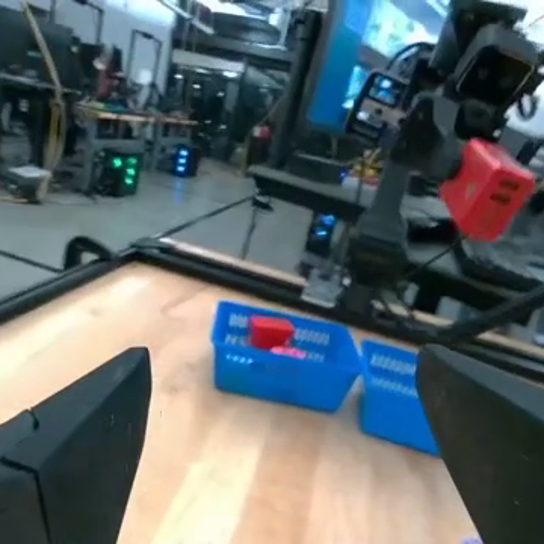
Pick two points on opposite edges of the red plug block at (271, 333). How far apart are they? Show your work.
True size ~ 4.9 cm
Opposite edges: (247, 331), (293, 336)
Size in pixels = sqrt((293 - 247)**2 + (336 - 331)**2) = 46 px
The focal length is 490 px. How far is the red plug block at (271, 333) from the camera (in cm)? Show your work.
Depth = focal length * true size / size in pixels = 490 * 4.9 / 46 = 52.2 cm
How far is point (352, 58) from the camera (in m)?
1.129
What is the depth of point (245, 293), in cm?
76.2
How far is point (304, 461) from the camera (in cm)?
41.0
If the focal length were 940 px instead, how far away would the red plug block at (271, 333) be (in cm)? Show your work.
Depth = focal length * true size / size in pixels = 940 * 4.9 / 46 = 100.1 cm
